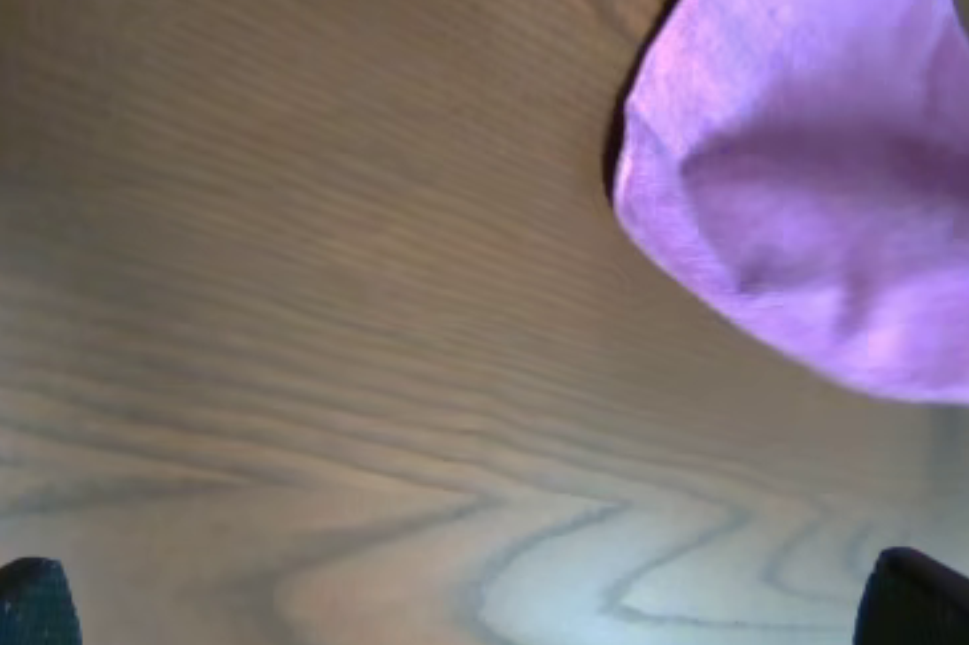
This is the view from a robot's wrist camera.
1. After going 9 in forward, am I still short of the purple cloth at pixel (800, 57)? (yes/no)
yes
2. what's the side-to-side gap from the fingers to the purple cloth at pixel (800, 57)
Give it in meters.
right 0.152
